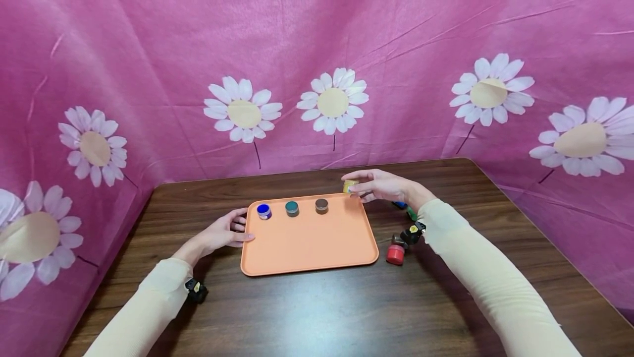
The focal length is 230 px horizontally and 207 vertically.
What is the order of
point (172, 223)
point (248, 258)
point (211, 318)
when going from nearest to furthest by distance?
point (211, 318) < point (248, 258) < point (172, 223)

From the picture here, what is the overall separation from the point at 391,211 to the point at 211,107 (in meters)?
0.527

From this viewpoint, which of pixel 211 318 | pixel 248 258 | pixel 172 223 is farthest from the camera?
pixel 172 223

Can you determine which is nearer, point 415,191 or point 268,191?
point 415,191

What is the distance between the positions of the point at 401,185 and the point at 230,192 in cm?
46.8

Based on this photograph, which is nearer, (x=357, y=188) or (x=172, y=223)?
(x=357, y=188)

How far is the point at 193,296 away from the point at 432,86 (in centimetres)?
73.6

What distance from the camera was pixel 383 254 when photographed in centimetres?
50.2

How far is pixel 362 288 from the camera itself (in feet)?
1.517

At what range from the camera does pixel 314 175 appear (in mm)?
715

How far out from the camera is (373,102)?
1.924 feet

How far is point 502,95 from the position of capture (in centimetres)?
54.8

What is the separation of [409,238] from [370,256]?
9.6cm

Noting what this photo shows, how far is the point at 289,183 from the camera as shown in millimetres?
692

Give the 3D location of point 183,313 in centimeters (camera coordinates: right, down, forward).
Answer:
(-25.3, 29.2, 44.8)

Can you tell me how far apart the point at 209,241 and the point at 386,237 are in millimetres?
390

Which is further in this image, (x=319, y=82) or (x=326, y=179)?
(x=326, y=179)

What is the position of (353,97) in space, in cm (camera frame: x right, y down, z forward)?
(10.6, -23.0, 57.8)

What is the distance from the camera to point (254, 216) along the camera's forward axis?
0.591 metres

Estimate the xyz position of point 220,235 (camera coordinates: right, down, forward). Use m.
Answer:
(-0.190, 0.129, 0.474)

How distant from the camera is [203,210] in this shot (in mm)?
624

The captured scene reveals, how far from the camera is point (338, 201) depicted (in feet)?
2.018

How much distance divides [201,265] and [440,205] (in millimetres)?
521
